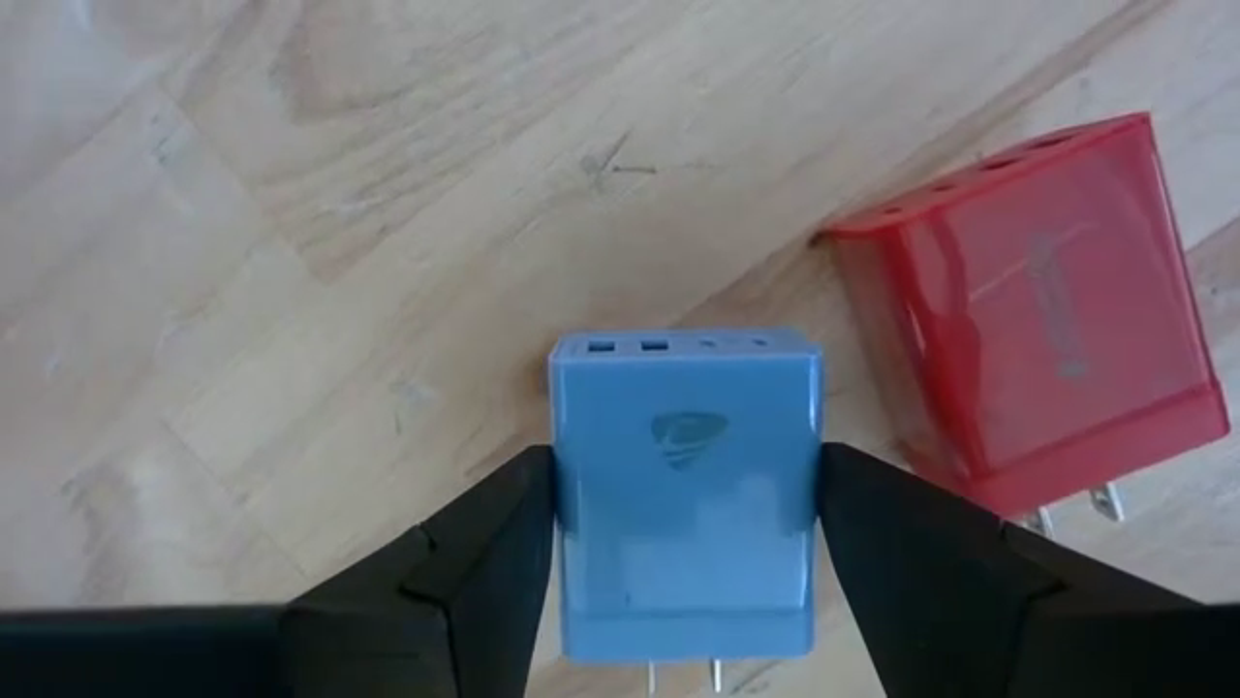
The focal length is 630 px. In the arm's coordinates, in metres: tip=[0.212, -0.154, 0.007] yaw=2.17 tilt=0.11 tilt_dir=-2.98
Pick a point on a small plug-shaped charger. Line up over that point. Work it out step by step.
Small plug-shaped charger: pixel (686, 406)
Going straight down, the gripper lands at: (683, 465)
Error right in the picture ~ -0.001 m
Error up in the picture ~ 0.014 m
Picture right, in the arm's axes = (cos(yaw), sin(yaw)) = (cos(2.17), sin(2.17)) = (-0.564, 0.826)
Picture up, in the arm's axes = (-sin(yaw), cos(yaw)) = (-0.826, -0.564)
Move = error right * picture right + error up * picture up = -0.001 * (-0.564, 0.826) + 0.014 * (-0.826, -0.564) = (-0.011, -0.009) m
Target = tip + move = (0.212, -0.154) + (-0.011, -0.009) = (0.201, -0.163) m
Length of the move = sqrt((-0.011)**2 + (-0.009)**2) = 0.014 m
Lined up already (within 0.02 m)? 0.014 < 0.02, so yes
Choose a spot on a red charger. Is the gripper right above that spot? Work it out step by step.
Red charger: pixel (1014, 270)
Going straight down, the gripper lands at: (683, 465)
Error right in the picture ~ 0.049 m
Error up in the picture ~ 0.034 m
Picture right, in the arm's axes = (cos(yaw), sin(yaw)) = (cos(2.17), sin(2.17)) = (-0.564, 0.826)
Picture up, in the arm's axes = (-sin(yaw), cos(yaw)) = (-0.826, -0.564)
Move = error right * picture right + error up * picture up = 0.049 * (-0.564, 0.826) + 0.034 * (-0.826, -0.564) = (-0.056, 0.021) m
Target = tip + move = (0.212, -0.154) + (-0.056, 0.021) = (0.156, -0.133) m
Length of the move = sqrt((-0.056)**2 + 0.021**2) = 0.060 m
Lined up (within 0.02 m)? 0.060 >= 0.02, so no
